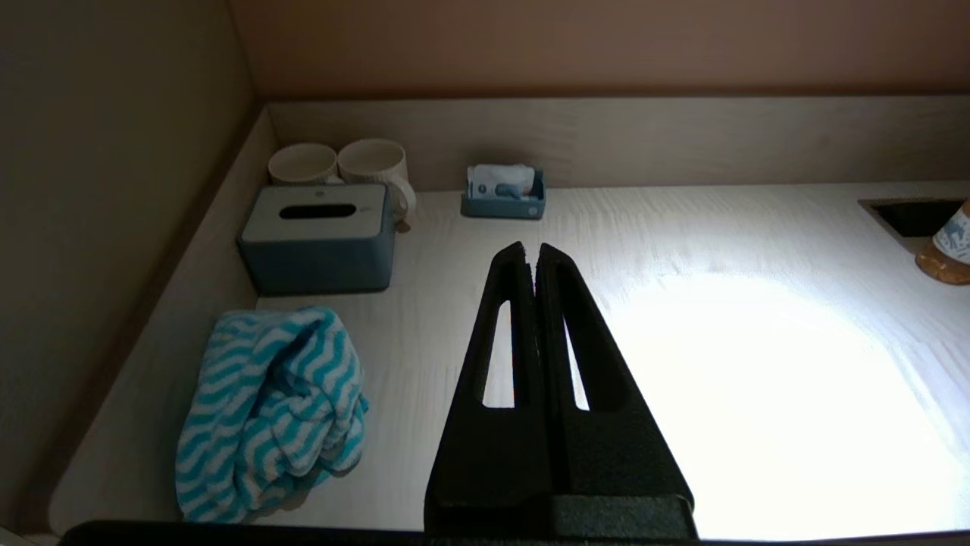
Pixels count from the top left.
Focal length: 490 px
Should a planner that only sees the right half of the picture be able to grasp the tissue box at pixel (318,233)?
no
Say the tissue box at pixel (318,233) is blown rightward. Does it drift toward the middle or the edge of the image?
the middle
